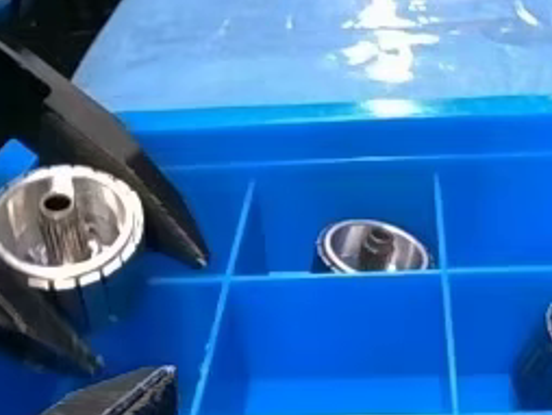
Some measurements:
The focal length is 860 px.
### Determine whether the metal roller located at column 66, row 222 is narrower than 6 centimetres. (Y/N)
Y.

